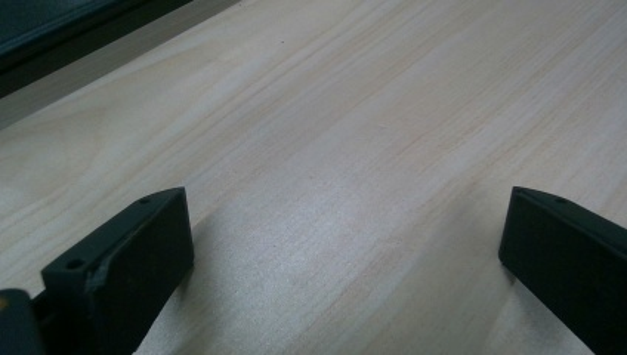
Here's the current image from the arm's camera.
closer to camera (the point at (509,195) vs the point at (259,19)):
The point at (509,195).
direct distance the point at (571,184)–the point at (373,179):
2.9 inches.
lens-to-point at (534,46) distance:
6.1 inches.
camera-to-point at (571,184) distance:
4.7 inches.
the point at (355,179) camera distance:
4.7 inches.
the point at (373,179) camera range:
4.7 inches.
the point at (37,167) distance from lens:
4.4 inches.
